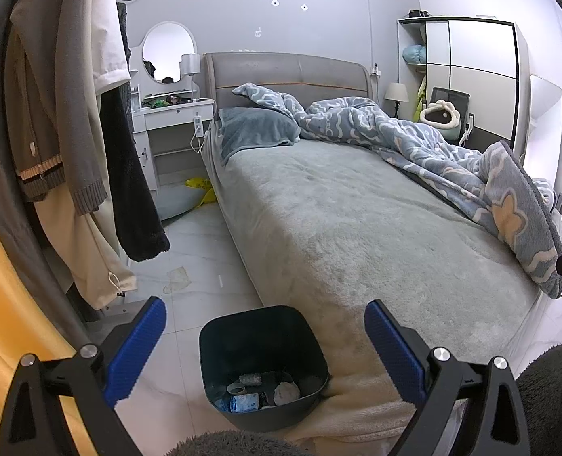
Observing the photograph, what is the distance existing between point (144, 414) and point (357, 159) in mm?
1177

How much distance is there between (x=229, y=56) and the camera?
1567 mm

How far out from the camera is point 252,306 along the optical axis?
865 millimetres

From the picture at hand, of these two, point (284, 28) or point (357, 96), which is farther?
point (357, 96)

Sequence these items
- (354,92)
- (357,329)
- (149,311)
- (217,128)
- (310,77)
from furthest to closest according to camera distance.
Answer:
1. (354,92)
2. (310,77)
3. (217,128)
4. (357,329)
5. (149,311)

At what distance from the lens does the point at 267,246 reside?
0.64 meters

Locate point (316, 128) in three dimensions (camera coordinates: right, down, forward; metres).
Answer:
(0.197, -0.533, 1.258)

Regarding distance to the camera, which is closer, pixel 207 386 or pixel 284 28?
pixel 207 386

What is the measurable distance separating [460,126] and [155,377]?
2.69 metres

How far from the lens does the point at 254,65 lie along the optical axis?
1641 millimetres

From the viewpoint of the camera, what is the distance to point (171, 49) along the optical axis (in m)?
1.43

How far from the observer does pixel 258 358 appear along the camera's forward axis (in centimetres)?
59.1

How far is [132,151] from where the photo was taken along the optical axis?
52.3cm

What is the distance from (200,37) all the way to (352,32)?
1.51 metres

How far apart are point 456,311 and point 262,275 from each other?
1.723ft

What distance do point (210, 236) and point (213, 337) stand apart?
82.5 centimetres

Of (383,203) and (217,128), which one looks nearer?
(383,203)

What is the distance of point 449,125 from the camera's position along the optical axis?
1.63 metres

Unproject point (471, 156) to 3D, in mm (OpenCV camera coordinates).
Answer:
(964, -358, 939)

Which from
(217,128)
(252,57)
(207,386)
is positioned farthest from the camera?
(252,57)

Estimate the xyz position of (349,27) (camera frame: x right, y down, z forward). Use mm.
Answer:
(743, -2035, 1840)

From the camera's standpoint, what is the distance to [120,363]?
6.0cm

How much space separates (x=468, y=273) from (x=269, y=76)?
6.233ft
